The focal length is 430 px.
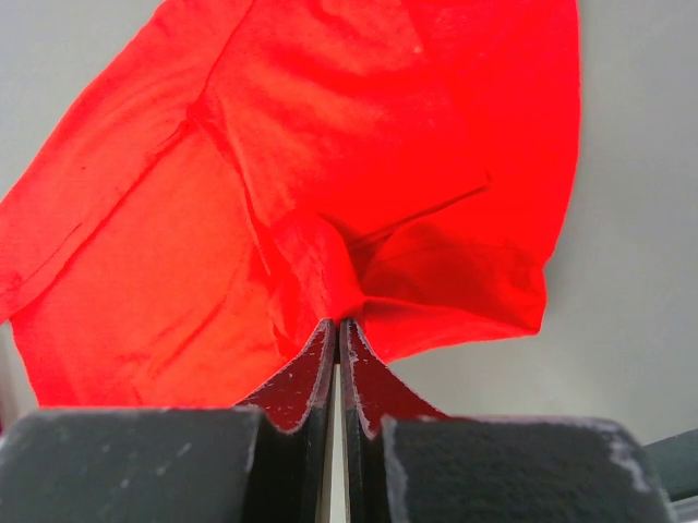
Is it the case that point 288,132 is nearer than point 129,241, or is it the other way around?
point 288,132

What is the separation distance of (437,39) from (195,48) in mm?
195

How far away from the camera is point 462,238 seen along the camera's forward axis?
0.822ft

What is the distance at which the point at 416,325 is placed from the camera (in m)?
0.224

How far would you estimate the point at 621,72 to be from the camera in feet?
0.702

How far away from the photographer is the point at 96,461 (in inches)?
1.22

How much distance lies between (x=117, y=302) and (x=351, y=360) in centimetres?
37.2

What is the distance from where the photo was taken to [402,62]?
0.848 feet

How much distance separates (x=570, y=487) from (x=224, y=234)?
0.329m

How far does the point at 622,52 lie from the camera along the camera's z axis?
0.699 feet

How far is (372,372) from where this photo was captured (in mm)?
95

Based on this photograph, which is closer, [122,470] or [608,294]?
[122,470]

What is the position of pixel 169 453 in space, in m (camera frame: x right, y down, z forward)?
(-0.013, 0.014, 0.031)

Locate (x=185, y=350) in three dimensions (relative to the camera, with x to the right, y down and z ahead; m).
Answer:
(-0.139, 0.073, 0.363)

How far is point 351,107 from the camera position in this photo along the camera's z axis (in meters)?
0.275

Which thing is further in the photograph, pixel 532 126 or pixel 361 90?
pixel 361 90

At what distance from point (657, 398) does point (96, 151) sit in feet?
1.534

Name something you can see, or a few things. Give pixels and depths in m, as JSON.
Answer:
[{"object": "red cloth", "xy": [327, 163], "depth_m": 0.285}]
